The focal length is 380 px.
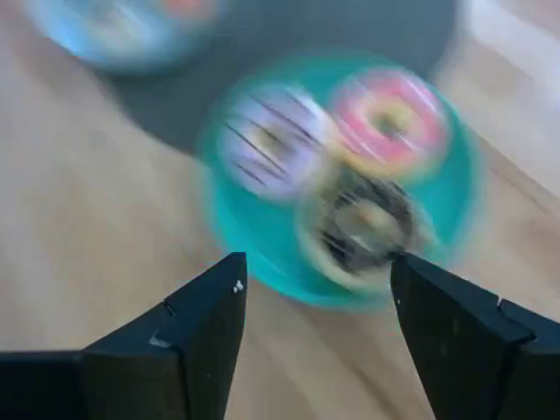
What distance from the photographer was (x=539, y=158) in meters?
0.284

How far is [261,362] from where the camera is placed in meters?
0.261

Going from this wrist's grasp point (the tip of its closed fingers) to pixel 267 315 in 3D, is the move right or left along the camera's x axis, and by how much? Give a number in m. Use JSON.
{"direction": "left", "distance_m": 0.022}

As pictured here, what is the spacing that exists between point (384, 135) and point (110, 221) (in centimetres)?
22.7

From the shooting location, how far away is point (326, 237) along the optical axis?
0.246m

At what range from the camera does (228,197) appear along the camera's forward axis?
0.961 feet

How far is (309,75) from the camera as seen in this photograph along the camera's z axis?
317mm

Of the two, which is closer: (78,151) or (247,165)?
(247,165)

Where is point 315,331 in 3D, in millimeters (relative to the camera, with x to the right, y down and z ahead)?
(25, 85, 263)

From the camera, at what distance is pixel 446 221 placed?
260 millimetres

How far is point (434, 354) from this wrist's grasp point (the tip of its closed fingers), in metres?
0.035

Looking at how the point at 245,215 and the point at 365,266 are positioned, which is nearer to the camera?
the point at 365,266

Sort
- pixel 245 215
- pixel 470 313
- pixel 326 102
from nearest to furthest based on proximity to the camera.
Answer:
pixel 470 313
pixel 245 215
pixel 326 102

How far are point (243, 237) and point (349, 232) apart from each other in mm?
80

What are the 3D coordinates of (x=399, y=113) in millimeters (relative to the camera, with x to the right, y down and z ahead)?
(88, -70, 275)

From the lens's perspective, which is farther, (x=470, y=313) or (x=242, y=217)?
(x=242, y=217)

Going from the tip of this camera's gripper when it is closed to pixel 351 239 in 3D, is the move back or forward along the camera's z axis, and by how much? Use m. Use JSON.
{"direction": "forward", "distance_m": 0.133}

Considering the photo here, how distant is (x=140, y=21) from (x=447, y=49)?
299 millimetres

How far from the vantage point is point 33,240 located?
0.318 metres

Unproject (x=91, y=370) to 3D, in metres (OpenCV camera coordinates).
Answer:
(-0.017, 0.015, 0.035)

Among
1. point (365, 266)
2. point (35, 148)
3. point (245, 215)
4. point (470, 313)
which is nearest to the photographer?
point (470, 313)

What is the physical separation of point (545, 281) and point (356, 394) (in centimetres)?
15.0

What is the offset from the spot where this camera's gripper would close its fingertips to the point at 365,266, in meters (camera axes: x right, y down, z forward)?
(0.040, 0.017, 0.126)

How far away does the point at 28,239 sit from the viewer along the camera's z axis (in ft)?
1.047

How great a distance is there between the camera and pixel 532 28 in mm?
327

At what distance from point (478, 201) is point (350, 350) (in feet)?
0.477

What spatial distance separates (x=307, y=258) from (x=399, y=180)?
3.46 inches
